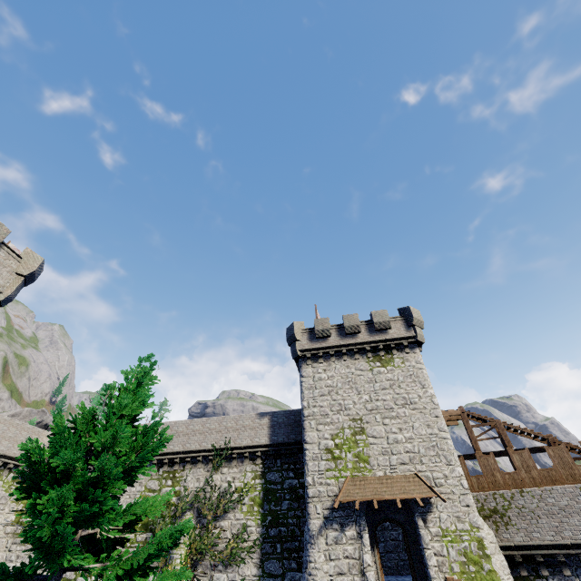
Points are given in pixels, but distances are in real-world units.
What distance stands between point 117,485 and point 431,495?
18.0 meters

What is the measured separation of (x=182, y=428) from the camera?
1006 inches

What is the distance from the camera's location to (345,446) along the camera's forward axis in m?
19.9

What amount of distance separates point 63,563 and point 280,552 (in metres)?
20.1

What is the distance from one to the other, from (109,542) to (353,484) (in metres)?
16.2

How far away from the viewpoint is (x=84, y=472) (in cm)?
487

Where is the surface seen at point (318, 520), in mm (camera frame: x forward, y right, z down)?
(17609, 1678, 13950)

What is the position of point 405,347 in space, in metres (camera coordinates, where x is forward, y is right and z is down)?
(23.59, 9.33, 4.61)

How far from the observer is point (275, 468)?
2255 centimetres

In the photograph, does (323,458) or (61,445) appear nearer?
(61,445)

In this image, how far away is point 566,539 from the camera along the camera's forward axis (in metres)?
15.9

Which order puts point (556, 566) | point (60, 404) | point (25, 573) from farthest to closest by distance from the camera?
point (60, 404) → point (556, 566) → point (25, 573)

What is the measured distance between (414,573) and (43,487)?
19811 millimetres

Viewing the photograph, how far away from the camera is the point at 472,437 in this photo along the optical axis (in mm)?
21500

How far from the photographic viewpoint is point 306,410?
2202 centimetres

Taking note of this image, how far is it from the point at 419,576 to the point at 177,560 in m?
15.3

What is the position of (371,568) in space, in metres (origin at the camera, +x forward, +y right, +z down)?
(15.69, 4.39, 15.03)

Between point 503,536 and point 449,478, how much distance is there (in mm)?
4129

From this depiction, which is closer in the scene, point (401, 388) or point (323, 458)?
point (323, 458)

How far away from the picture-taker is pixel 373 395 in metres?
21.8

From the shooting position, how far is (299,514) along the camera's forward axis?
20406 mm

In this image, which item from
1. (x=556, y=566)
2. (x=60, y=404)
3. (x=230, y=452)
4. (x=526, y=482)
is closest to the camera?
(x=556, y=566)

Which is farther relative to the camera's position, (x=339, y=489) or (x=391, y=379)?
(x=391, y=379)
